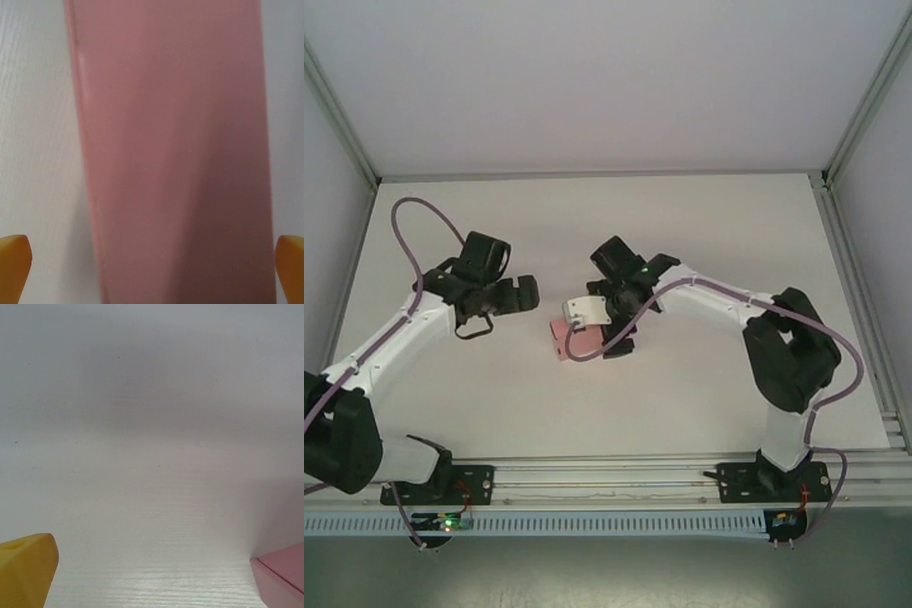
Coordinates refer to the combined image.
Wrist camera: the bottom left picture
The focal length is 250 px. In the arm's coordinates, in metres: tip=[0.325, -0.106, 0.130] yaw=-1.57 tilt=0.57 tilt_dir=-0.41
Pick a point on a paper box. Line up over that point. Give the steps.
Paper box: pixel (286, 573)
Where the gripper would land: (152, 505)
Error right in the picture ≈ 0.091 m
Error up in the picture ≈ -0.045 m
Picture right, in the arm's axes = (cos(yaw), sin(yaw)) = (cos(-1.57), sin(-1.57)) = (0.001, -1.000)
Picture up, in the arm's axes = (-sin(yaw), cos(yaw)) = (1.000, 0.001)
Move = error right × picture right + error up × picture up = 0.091 × (0.001, -1.000) + (-0.045) × (1.000, 0.001) = (-0.045, -0.091) m
New position = tip + move = (0.325, -0.106) + (-0.045, -0.091) = (0.280, -0.197) m
Length of the move = √((-0.045)² + (-0.091)²) = 0.102 m
Lined up already (within 0.02 m)? 0.102 ≥ 0.02, so no
